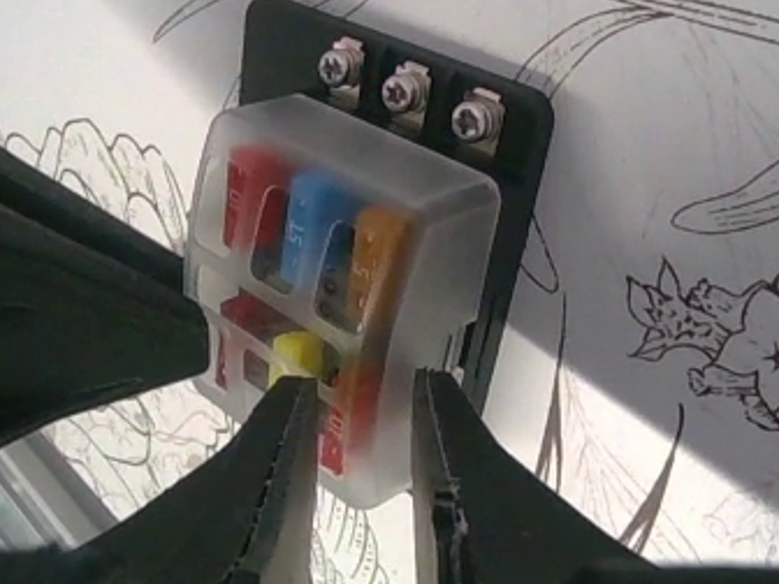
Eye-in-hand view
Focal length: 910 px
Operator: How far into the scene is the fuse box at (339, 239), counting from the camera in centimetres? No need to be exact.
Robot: Somewhere near 15 centimetres.
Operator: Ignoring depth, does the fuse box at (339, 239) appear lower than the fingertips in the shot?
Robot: No.
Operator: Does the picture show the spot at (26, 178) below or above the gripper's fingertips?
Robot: In the picture, the spot at (26, 178) is above the gripper's fingertips.
